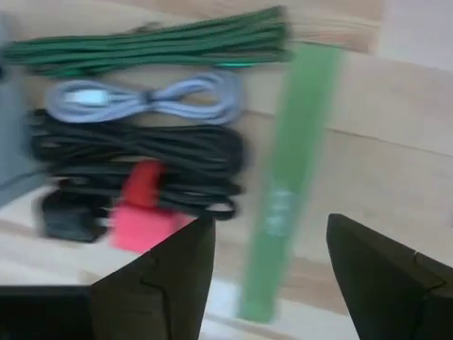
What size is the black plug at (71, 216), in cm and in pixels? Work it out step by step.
True size ≈ 3.8 cm
Edge pixels: (42, 212), (96, 220)
Size in the image = √((96 − 42)² + (220 − 212)²) = 55 px
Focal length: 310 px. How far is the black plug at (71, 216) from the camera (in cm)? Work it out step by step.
Distance from the camera = focal length × true size ÷ size in the image = 310 × 3.8 ÷ 55 = 21.4 cm
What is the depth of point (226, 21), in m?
0.17
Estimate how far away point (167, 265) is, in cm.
6.7
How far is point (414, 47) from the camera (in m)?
0.16
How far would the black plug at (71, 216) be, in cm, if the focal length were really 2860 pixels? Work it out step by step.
Distance from the camera = focal length × true size ÷ size in the image = 2860 × 3.8 ÷ 55 = 197.6 cm
